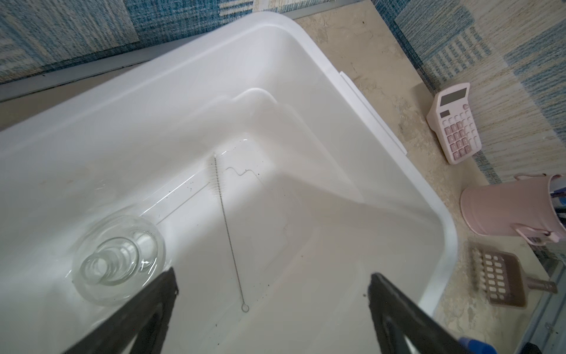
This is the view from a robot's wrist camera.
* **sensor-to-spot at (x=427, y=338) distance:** 64 millimeters
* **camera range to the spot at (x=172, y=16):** 313 millimeters
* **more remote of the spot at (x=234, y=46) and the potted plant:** not found
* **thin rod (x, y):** (x=227, y=226)
